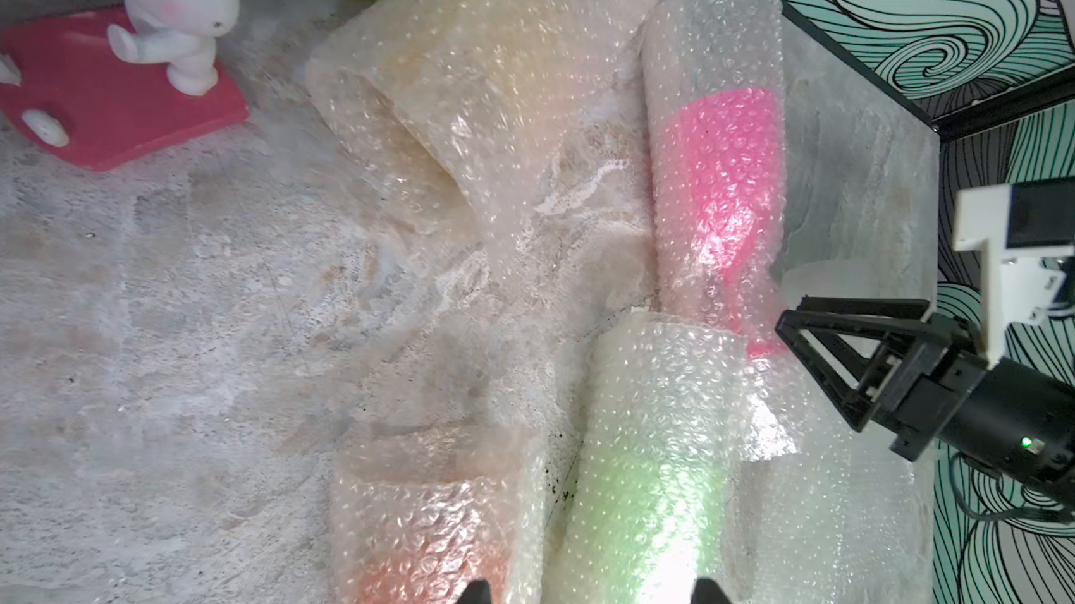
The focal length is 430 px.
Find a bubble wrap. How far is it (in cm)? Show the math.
Position in the image: (436, 515)
Edges: (333, 575), (540, 575)
Span in pixels = 540 − 333 = 207 px
Real span ≈ 9.0 cm
Distance from the camera = focal length × real span / span in pixels = 430 × 9.0 / 207 = 18.7 cm
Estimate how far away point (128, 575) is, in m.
0.187
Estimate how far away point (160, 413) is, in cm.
19.2
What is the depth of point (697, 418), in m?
0.258
